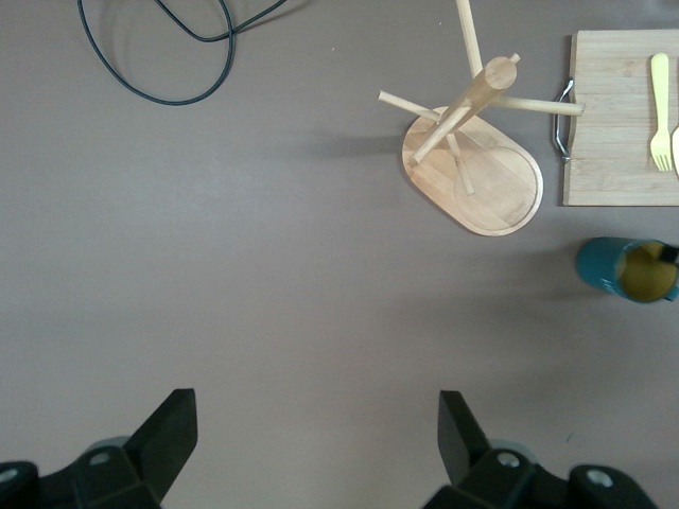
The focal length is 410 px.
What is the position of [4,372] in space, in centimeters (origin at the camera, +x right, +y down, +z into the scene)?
(-53.6, 18.0, 64.6)

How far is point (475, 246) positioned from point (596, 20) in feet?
1.17

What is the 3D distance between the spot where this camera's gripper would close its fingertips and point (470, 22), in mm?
322

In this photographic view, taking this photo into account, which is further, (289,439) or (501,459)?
(289,439)

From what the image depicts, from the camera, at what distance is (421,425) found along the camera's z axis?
2.096 ft

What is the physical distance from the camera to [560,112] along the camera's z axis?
350mm

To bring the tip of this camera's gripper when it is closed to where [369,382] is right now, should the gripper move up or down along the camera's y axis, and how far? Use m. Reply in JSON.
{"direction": "down", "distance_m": 0.128}

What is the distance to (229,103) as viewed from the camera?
598mm

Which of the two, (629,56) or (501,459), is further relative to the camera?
(629,56)

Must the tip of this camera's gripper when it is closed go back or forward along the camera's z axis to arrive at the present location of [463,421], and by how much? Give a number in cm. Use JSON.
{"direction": "back", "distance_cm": 4.0}

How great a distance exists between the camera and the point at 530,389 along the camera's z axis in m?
0.63

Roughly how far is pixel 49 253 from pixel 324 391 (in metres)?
0.47

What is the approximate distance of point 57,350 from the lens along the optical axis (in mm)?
641

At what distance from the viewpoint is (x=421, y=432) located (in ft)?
2.10

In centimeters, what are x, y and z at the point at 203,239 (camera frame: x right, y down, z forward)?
(-21.0, -3.0, 61.8)

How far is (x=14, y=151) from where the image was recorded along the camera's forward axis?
24.07 inches

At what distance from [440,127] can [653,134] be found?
42.1 centimetres

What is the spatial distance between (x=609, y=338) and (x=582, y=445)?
0.572 feet

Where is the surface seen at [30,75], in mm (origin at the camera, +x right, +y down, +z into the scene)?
(-460, -270, 600)

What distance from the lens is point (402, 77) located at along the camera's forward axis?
1.929ft

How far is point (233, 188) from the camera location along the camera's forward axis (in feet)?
2.00

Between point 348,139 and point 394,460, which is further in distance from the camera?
point 394,460

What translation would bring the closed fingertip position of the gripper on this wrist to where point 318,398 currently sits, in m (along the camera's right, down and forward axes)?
(-0.027, 0.154, 0.474)

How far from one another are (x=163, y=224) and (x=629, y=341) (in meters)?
0.73

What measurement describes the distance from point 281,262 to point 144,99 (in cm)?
31.3
